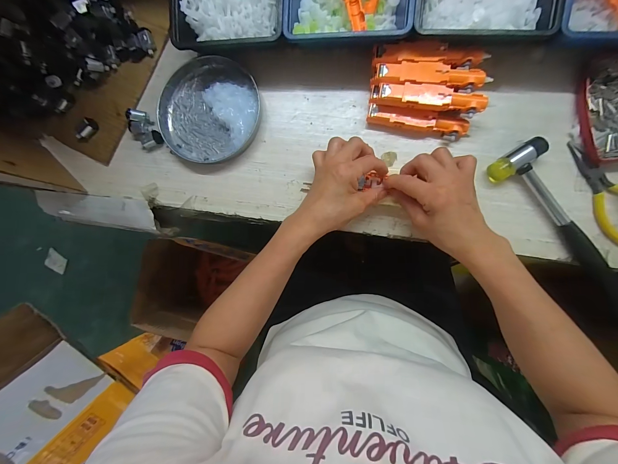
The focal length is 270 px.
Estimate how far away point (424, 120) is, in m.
0.319
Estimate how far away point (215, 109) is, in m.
0.359
